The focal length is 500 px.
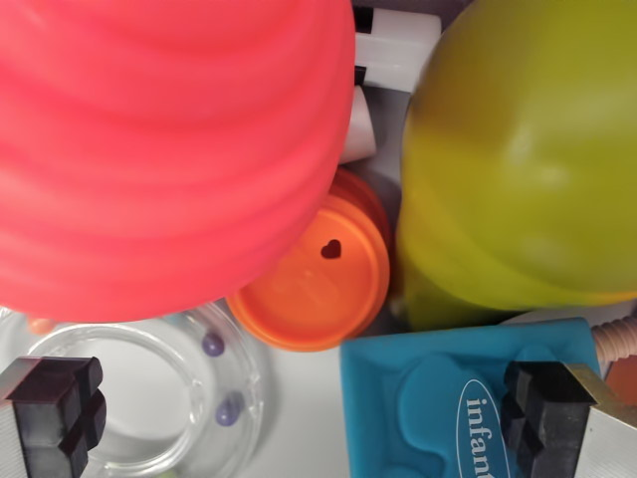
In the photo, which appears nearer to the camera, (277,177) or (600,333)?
(277,177)

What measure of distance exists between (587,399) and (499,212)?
0.038 metres

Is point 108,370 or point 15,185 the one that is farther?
point 108,370

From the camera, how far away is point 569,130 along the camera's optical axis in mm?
77

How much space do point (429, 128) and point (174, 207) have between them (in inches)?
2.23

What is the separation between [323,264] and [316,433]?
0.067 meters

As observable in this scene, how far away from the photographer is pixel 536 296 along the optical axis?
9.9 centimetres

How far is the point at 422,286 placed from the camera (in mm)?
119

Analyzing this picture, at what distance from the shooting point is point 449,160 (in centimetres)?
9.4

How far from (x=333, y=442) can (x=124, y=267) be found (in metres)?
0.114

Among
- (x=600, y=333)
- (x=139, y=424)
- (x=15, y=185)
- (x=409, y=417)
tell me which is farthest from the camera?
(x=139, y=424)

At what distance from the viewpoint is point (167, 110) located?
57 mm

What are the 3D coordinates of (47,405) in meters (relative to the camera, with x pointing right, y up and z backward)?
(-0.050, -0.029, -0.090)

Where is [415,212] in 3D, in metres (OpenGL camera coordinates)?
(0.019, 0.006, -0.109)

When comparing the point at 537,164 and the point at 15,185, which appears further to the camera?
the point at 537,164

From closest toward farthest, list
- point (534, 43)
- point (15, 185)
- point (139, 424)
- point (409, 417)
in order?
1. point (15, 185)
2. point (534, 43)
3. point (409, 417)
4. point (139, 424)

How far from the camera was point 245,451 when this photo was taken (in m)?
0.150

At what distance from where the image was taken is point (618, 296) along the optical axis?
0.094m

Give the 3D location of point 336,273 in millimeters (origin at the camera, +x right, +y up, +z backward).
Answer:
(3, -8, -118)

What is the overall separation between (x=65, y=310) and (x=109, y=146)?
26mm

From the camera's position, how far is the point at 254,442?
0.492 feet

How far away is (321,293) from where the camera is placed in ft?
0.390
